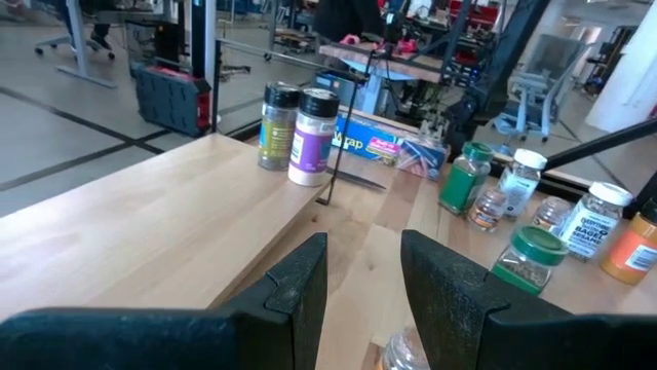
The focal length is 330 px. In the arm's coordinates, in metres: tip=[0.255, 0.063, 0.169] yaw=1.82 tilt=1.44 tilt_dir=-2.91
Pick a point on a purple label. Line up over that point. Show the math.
Purple label: at (311, 145)
Going straight down, the gripper lands: below the image
Error right in the image: about -0.021 m
Error up in the image: about 0.280 m
Image right, in the arm's axes = (cos(yaw), sin(yaw)) = (cos(1.82), sin(1.82)) = (-0.247, 0.969)
Image up, in the arm's axes = (-sin(yaw), cos(yaw)) = (-0.969, -0.247)
Move = error right * image right + error up * image up = -0.021 * (-0.247, 0.969) + 0.280 * (-0.969, -0.247) = (-0.266, -0.090) m
Target = tip + move = (0.255, 0.063) + (-0.266, -0.090) = (-0.011, -0.027) m
Length of the move = sqrt((-0.266)^2 + (-0.090)^2) = 0.281 m
Lined up before the move (within 0.02 m)? 0.281 >= 0.02, so no
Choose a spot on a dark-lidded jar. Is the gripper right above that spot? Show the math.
Dark-lidded jar: at (470, 165)
Going straight down, the gripper lands: below the image
Error right in the image: about 0.209 m
Error up in the image: about 0.350 m
Image right, in the arm's axes = (cos(yaw), sin(yaw)) = (cos(1.82), sin(1.82)) = (-0.247, 0.969)
Image up, in the arm's axes = (-sin(yaw), cos(yaw)) = (-0.969, -0.247)
Move = error right * image right + error up * image up = 0.209 * (-0.247, 0.969) + 0.350 * (-0.969, -0.247) = (-0.391, 0.116) m
Target = tip + move = (0.255, 0.063) + (-0.391, 0.116) = (-0.136, 0.179) m
Length of the move = sqrt((-0.391)^2 + 0.116^2) = 0.408 m
Lined up (within 0.02 m)? 0.408 >= 0.02, so no
